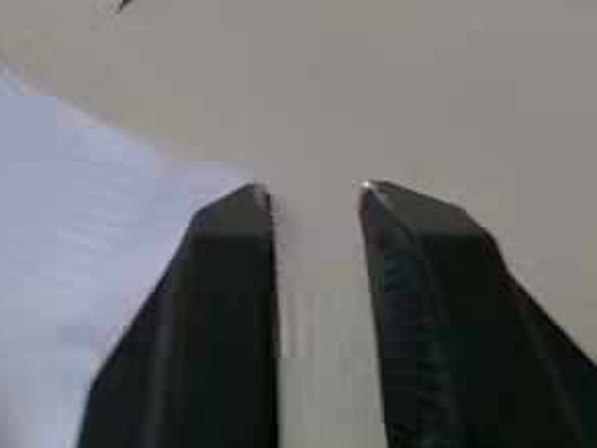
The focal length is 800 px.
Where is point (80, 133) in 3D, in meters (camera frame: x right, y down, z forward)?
(-0.050, -0.021, 0.181)

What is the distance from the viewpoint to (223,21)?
0.625 ft

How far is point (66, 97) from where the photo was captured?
191 mm

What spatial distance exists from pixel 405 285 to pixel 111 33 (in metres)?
0.141

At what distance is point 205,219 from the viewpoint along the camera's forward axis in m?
0.082

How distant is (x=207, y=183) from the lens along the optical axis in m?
0.171

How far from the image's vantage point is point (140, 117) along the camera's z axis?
184 millimetres

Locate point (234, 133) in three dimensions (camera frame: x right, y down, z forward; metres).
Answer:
(-0.014, -0.020, 0.178)

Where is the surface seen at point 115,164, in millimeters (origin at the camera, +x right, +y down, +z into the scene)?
(-41, -13, 176)

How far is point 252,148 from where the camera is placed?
0.576 ft

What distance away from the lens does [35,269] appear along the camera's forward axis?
0.556 feet

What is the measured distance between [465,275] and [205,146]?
0.366 feet

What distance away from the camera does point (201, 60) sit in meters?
0.187

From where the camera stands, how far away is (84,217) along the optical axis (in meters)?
0.172
